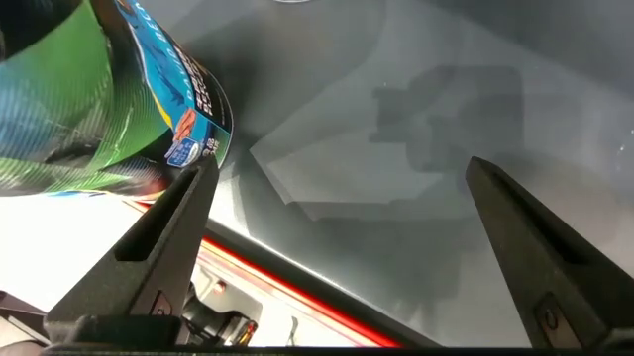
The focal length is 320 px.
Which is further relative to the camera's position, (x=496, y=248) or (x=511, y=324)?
(x=511, y=324)

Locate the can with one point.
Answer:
[89, 109]

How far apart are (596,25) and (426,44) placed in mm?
76

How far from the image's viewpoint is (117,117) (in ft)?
0.26

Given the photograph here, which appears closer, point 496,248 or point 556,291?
point 556,291

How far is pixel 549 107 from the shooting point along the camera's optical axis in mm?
137

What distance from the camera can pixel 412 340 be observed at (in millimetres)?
135

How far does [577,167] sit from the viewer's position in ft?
0.44

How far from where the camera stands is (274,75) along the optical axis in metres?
0.14

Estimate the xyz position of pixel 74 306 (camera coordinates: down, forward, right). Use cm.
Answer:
(2.6, 6.5, -4.9)

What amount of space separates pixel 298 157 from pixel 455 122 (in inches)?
2.69

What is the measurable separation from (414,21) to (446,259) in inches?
4.06

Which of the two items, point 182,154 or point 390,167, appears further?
point 390,167

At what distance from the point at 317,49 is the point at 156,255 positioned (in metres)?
0.10

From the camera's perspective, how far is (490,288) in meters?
0.13

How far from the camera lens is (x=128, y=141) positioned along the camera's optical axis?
0.09m

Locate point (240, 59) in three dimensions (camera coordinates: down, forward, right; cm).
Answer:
(-5.2, 14.1, -3.3)

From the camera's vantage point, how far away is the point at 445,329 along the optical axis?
12.9 cm
